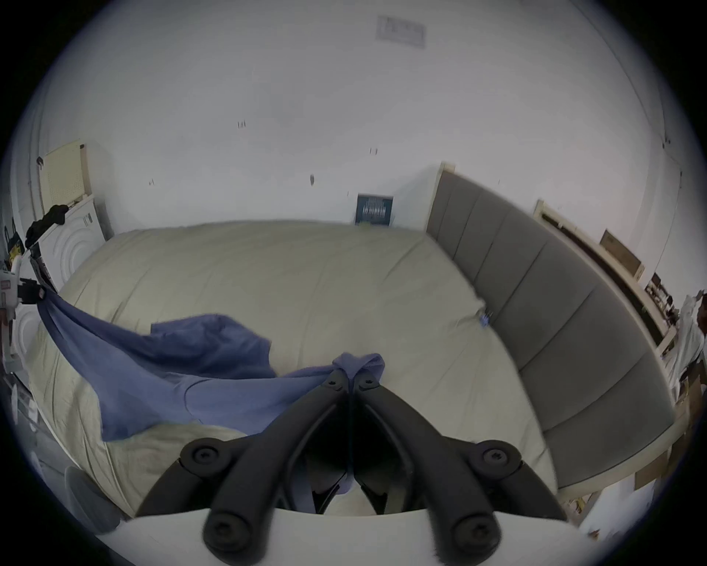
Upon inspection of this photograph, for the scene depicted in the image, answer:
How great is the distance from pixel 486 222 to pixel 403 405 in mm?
640

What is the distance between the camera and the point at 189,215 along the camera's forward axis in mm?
893

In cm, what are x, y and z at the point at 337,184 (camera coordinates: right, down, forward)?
(-7.9, -46.6, 91.3)

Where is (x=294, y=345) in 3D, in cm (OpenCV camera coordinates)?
(-12.6, 13.1, 42.1)

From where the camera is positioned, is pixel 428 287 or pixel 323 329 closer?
pixel 323 329

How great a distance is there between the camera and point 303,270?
62.0 centimetres

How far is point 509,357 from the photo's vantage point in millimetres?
386

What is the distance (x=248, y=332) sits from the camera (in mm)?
415

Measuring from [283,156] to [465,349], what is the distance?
1.002 m

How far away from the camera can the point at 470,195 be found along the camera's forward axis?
605mm

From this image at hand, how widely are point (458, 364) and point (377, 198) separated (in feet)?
2.719

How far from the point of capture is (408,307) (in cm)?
52.1

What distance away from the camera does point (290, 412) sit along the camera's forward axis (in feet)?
0.227

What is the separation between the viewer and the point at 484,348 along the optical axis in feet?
1.370

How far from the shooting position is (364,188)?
936 millimetres

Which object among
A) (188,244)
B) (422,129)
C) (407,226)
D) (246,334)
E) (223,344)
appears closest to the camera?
(223,344)

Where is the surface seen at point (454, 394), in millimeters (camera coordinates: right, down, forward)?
(202, 223, 352)

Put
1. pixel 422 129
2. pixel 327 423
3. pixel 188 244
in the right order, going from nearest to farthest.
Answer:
pixel 327 423, pixel 188 244, pixel 422 129

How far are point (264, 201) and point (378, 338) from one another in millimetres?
863

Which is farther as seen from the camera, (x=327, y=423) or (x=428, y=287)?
(x=428, y=287)

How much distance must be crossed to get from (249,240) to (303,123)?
557 millimetres

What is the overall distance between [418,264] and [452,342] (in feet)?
1.040

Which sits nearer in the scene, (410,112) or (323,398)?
(323,398)
